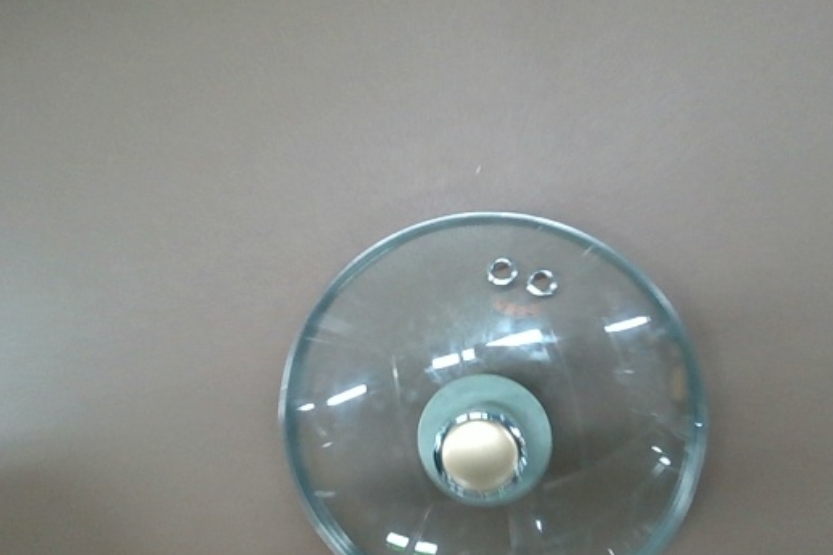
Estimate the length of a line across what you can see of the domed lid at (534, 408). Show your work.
Physical size: about 23.9 cm
Edge pixels: (292, 469), (695, 368)
Size in pixels = sqrt((695 - 292)^2 + (469 - 368)^2) = 415 px
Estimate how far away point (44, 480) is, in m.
0.39
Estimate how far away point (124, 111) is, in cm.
35.2
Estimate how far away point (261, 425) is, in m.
0.37
